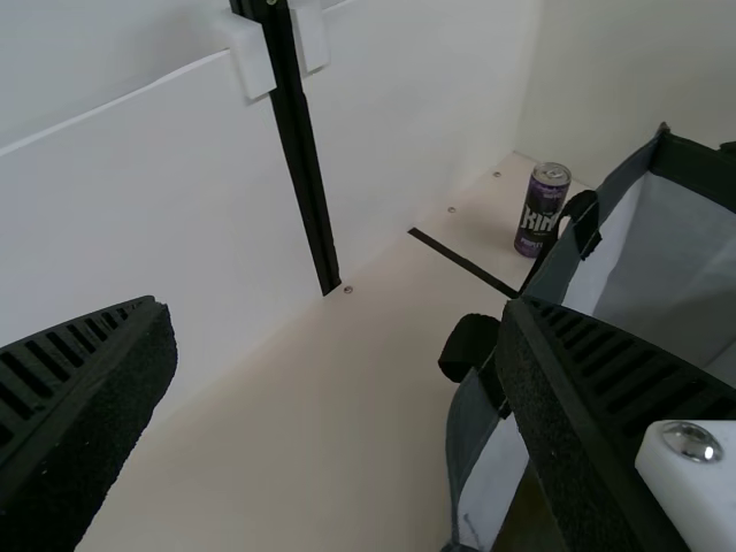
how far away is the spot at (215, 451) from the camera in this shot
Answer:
58.1 centimetres
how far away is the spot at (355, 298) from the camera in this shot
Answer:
71.6 centimetres
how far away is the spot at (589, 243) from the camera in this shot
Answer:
27.6 centimetres
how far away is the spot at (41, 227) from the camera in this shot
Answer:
37.1 centimetres
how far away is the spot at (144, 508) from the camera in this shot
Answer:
54.3 centimetres
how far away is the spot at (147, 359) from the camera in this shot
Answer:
9.9 centimetres
